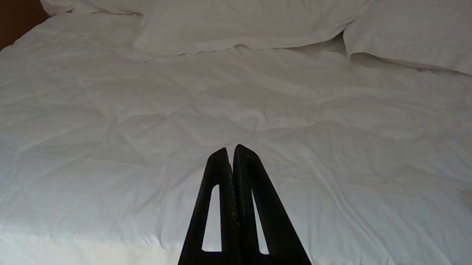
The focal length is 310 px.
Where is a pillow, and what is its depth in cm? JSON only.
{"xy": [191, 23], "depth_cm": 91.3}
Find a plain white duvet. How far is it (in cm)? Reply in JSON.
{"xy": [54, 153], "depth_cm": 60.7}
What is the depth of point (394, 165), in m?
0.57
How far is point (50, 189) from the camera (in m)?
0.55
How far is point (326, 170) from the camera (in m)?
0.56
